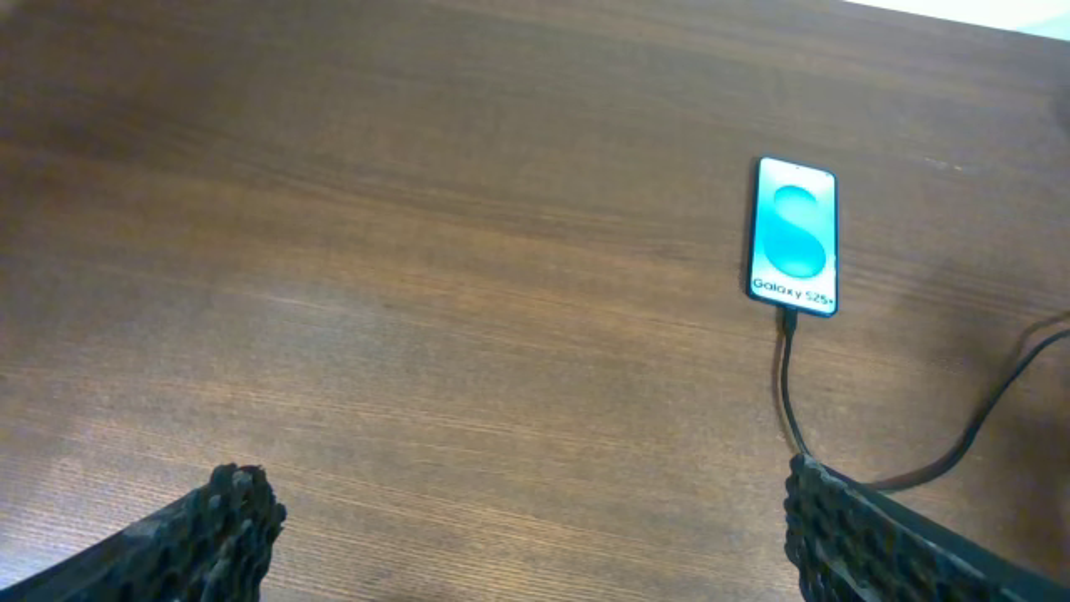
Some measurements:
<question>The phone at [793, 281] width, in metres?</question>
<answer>0.079 metres</answer>
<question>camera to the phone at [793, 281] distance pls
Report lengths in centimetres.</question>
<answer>45.7 centimetres</answer>
